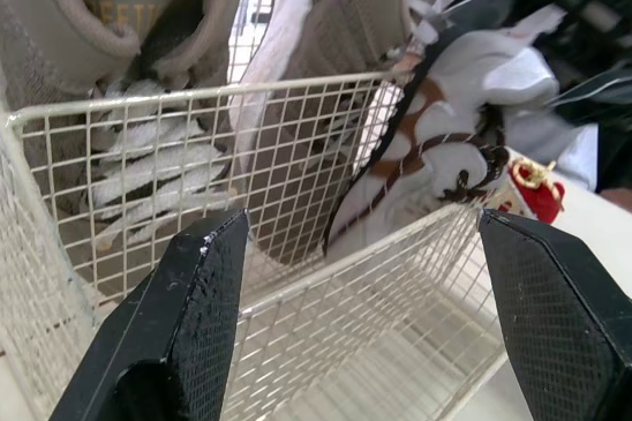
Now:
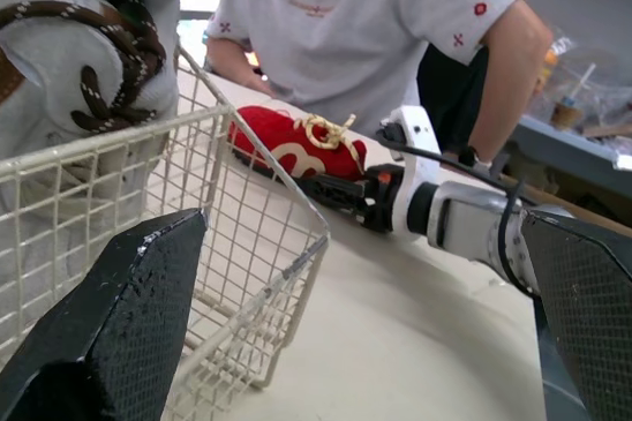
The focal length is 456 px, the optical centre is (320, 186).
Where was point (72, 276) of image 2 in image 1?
[403, 285]
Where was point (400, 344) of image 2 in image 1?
hidden
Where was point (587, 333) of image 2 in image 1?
on the gripper
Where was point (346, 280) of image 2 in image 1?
hidden
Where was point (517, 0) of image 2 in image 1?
out of view
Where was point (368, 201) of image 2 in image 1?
hidden
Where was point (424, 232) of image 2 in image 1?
hidden
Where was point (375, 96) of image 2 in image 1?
[554, 124]
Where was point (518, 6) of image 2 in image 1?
out of view
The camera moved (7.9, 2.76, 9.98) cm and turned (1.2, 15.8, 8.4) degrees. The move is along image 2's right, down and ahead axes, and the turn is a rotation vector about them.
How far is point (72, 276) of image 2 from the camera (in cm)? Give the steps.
In image 1: (403, 285)
Lens distortion: small
Corrected for the turn = (403, 285) rotated by (-1.2, -15.8, -8.4) degrees = (291, 290)
Parallax in x = 291 - 72 = 219 px
Pixels from centre = 291 - 320 = -29 px
Depth = (focal length * move right - pixels from centre * move ahead) / parallax = (456 * 7.9 - (-29) * 9.98) / 219 = (3602.4 - (-289.42)) / 219 = 3891.82 / 219 = 17.8 cm
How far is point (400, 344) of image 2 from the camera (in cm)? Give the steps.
In image 1: hidden, so can't triangulate
Estimated depth: about 32.8 cm
